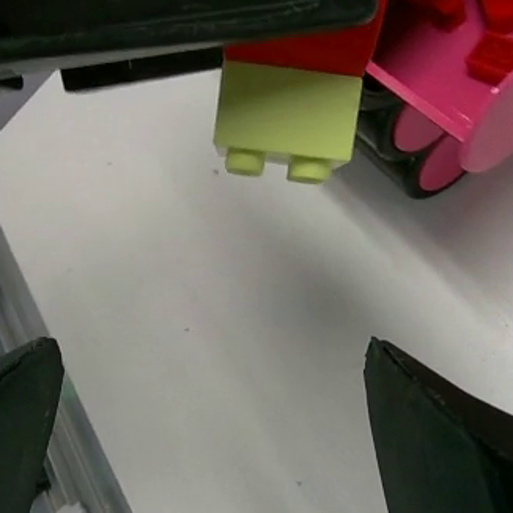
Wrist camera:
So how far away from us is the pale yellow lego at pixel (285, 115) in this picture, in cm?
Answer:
Roughly 14.0 cm.
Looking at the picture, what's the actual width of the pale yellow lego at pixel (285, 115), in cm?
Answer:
Roughly 2.1 cm.
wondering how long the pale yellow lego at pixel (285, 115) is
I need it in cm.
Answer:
Roughly 3.1 cm.
